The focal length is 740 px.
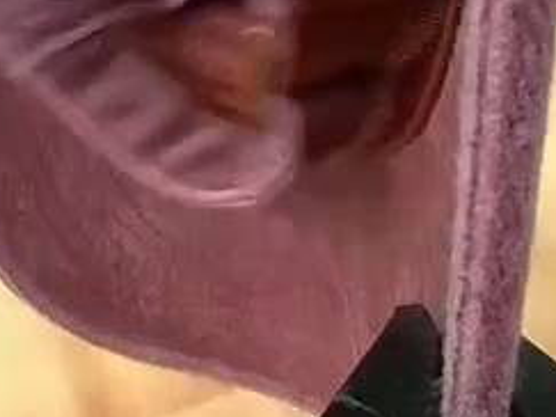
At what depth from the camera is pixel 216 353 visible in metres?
0.162

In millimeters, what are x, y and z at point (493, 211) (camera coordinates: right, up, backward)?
(19, 0, -63)

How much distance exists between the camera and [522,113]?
59 mm

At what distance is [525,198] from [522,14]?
0.052 feet

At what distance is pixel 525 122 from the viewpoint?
60 millimetres

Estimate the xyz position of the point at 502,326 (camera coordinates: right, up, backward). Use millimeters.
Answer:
(21, -11, -67)

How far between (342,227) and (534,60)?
8.2 centimetres

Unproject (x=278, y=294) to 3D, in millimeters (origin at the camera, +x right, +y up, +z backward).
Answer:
(1, -17, -150)

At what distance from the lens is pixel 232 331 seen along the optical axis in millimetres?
158

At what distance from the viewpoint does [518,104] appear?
2.32 inches

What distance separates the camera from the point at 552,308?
0.217 m

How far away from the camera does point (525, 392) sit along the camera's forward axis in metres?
0.074

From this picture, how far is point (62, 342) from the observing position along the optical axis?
210 millimetres

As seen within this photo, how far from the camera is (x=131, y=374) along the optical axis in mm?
202
